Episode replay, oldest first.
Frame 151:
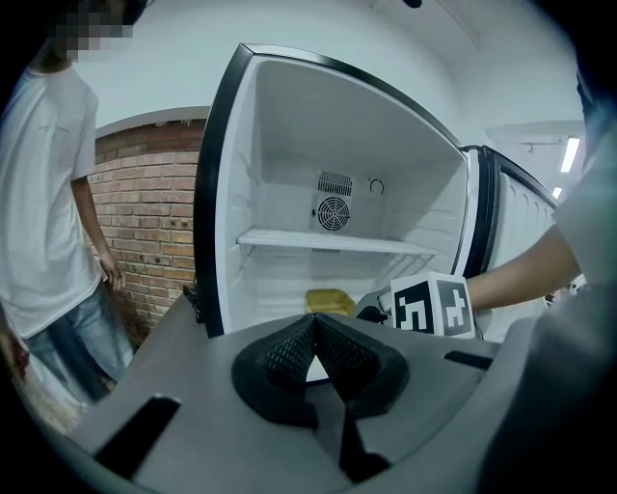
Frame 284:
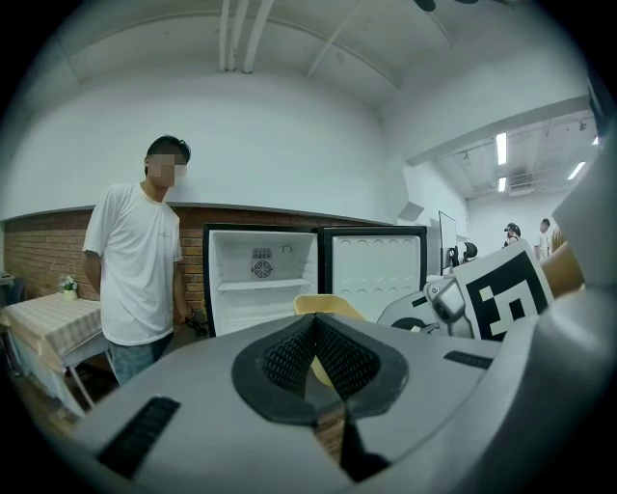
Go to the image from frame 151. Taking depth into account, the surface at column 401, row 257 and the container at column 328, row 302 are twenty-three centimetres apart.
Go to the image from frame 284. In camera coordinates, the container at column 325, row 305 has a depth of twenty-four centimetres.
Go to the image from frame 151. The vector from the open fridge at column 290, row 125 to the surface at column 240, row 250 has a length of twenty-one centimetres.
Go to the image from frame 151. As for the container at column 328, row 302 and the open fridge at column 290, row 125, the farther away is the container.
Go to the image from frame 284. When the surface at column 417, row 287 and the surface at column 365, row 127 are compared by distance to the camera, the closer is the surface at column 417, row 287.
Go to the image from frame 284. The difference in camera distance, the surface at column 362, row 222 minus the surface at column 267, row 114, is forty-eight centimetres.
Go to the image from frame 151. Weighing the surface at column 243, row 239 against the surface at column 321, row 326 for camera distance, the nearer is the surface at column 321, row 326.
